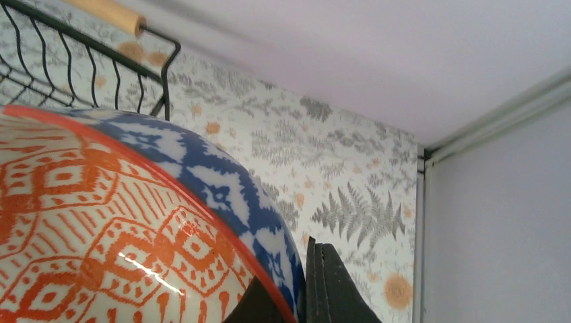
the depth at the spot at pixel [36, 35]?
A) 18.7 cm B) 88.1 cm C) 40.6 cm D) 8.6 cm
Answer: C
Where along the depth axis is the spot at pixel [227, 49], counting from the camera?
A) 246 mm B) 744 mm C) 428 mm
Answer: C
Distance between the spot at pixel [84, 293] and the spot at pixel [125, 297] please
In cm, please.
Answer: 1.6 cm
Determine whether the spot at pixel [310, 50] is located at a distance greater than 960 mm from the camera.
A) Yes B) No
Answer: B
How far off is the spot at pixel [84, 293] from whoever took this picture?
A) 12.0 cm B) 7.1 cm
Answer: A
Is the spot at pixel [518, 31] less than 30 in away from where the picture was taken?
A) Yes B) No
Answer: A
